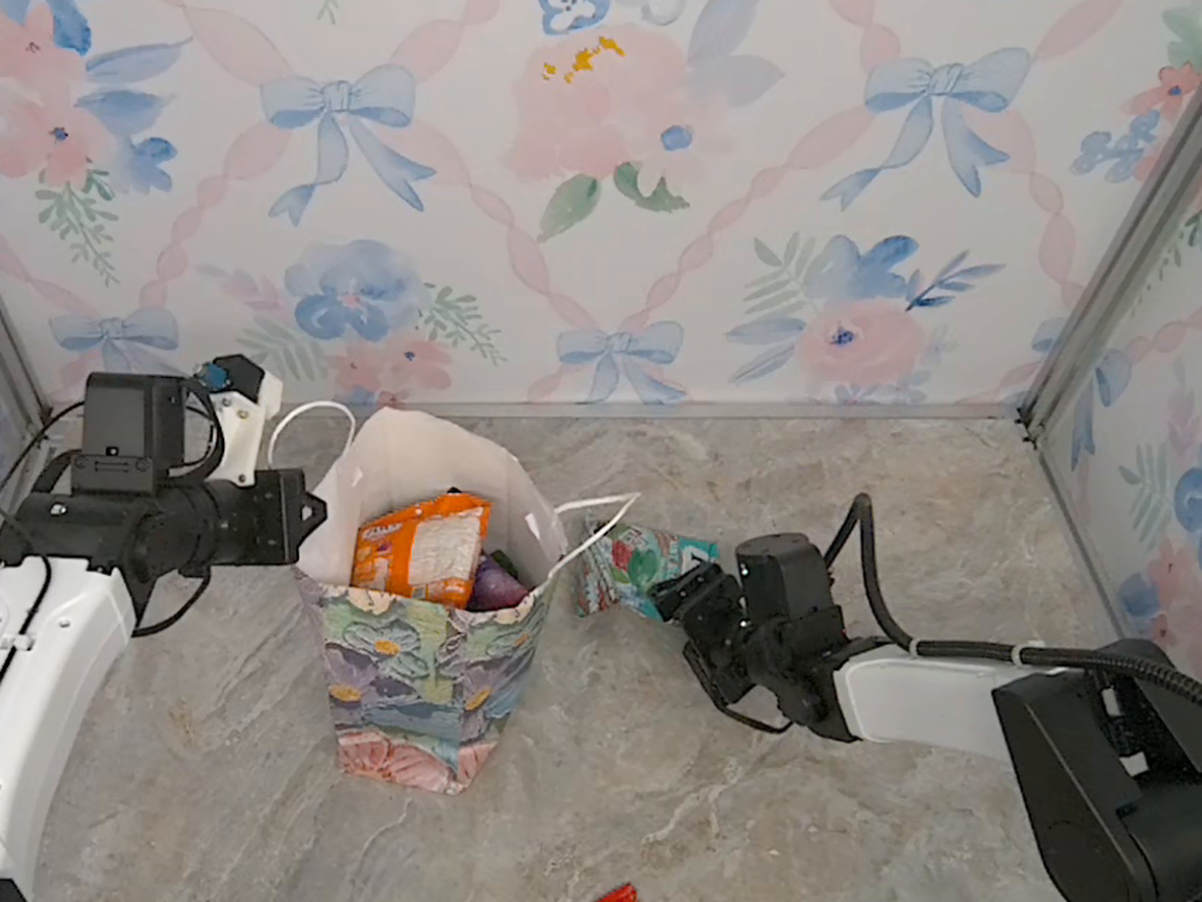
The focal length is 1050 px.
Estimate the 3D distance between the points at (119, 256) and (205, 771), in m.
0.542
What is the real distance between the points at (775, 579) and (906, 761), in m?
0.290
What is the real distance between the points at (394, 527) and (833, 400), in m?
0.639
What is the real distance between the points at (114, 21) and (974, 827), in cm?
102.8
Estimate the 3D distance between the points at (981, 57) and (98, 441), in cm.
83.8
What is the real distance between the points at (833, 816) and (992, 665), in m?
0.366
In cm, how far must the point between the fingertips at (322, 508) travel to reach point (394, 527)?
9.3
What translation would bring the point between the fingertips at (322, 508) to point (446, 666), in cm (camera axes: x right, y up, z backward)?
9.8, -11.9, 3.1
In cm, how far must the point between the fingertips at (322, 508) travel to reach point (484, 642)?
16.8
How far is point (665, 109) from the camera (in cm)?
98.9
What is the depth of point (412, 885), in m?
0.886
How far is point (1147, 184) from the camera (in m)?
1.033
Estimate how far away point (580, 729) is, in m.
0.978
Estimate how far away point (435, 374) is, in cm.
123.7
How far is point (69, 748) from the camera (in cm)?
51.9
